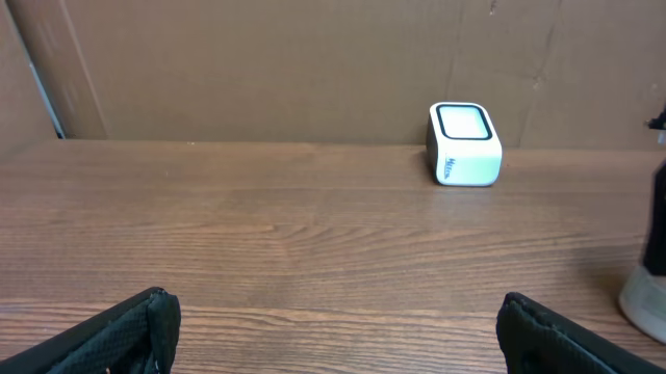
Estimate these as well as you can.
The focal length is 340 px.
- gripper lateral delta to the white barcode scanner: 181 millimetres right.
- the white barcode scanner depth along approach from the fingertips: 379 millimetres.
